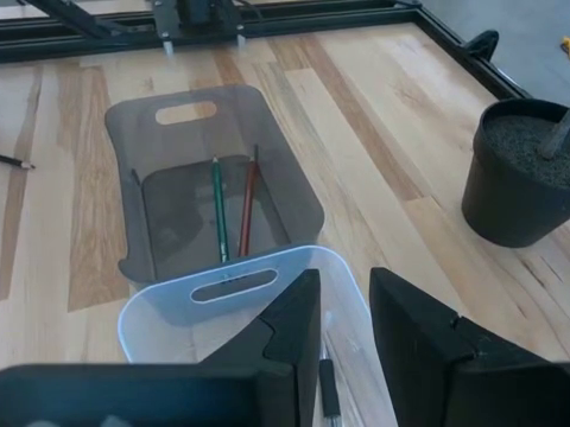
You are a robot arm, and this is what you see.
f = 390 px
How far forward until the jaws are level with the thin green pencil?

about 0.303 metres

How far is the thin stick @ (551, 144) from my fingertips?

about 0.295 metres

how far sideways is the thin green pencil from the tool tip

left: 0.108 metres

